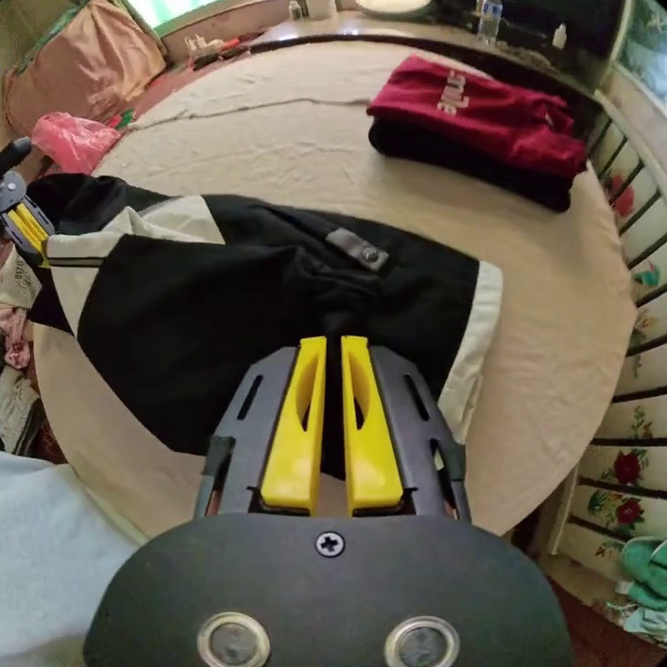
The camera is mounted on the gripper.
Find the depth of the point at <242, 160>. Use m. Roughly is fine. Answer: about 0.39 m
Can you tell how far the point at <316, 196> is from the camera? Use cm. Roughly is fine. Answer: about 35 cm
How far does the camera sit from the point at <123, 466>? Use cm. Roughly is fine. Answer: about 27 cm
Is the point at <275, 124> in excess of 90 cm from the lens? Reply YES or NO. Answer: NO
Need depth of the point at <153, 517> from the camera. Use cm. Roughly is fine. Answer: about 25 cm
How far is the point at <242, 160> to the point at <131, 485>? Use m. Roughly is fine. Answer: about 0.54 m
